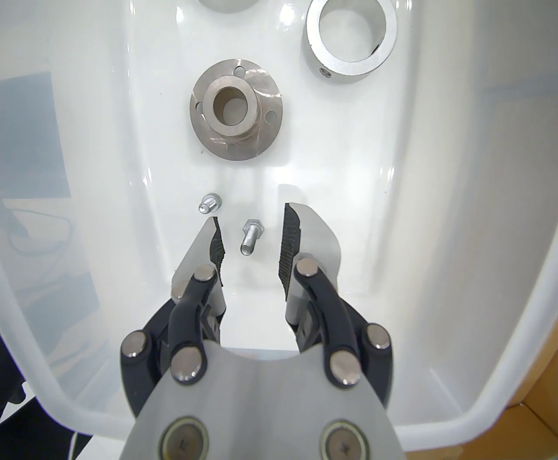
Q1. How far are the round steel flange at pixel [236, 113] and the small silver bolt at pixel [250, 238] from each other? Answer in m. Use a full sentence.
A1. From the round steel flange at pixel [236, 113] to the small silver bolt at pixel [250, 238] it is 0.077 meters.

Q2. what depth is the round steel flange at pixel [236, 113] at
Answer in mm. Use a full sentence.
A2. Seen from the camera, the round steel flange at pixel [236, 113] lies at a depth of 116 millimeters.

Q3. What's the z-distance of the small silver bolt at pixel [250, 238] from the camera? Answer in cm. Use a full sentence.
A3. The small silver bolt at pixel [250, 238] lies at roughly 14.3 centimeters from the camera.

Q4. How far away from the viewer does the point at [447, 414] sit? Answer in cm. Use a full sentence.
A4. Looking through the camera, the point at [447, 414] is about 8.2 centimeters away.

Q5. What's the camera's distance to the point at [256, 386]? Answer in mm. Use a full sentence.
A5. Seen from the camera, the point at [256, 386] lies at a depth of 53 millimeters.

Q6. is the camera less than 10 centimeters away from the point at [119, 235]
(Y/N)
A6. N

